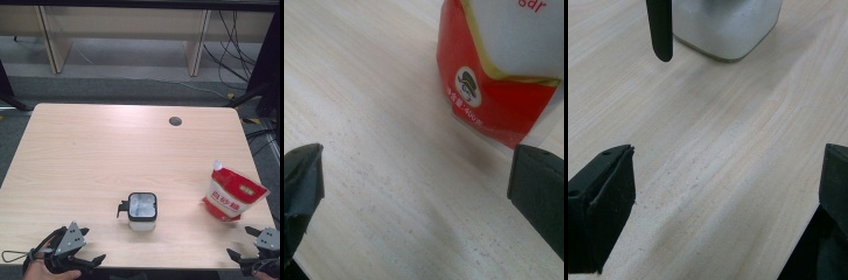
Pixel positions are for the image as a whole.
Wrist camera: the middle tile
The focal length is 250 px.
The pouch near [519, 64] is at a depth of 10 centimeters.
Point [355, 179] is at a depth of 14 centimeters.
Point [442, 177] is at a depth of 15 centimeters.
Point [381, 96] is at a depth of 18 centimeters.
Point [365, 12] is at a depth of 22 centimeters.
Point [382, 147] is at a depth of 16 centimeters.
